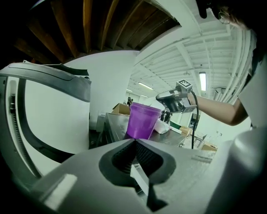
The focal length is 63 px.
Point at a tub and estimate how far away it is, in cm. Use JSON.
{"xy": [142, 121], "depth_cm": 26.9}
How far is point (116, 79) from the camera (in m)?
1.450
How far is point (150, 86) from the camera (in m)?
4.176
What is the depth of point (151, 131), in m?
0.301
